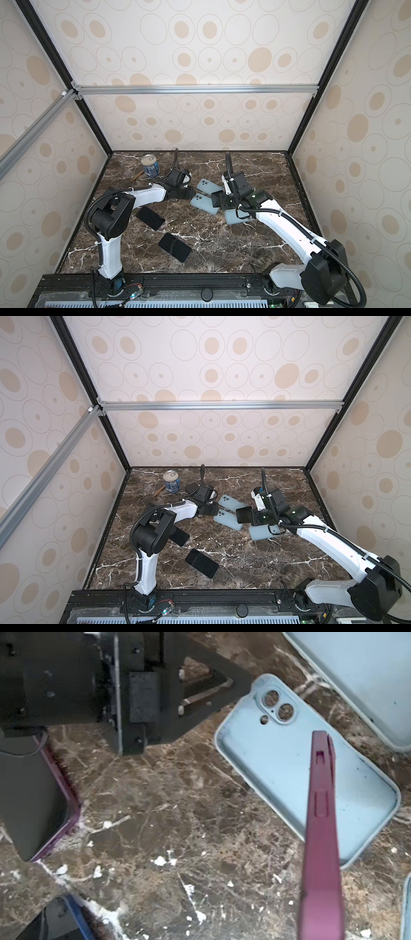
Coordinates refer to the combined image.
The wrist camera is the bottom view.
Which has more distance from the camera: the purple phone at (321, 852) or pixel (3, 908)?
pixel (3, 908)
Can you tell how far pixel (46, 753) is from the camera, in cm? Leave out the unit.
39.9
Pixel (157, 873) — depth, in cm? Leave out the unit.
32.0
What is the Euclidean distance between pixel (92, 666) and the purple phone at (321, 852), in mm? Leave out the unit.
173
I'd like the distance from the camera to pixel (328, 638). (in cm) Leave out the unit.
26.5
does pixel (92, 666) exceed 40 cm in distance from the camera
No
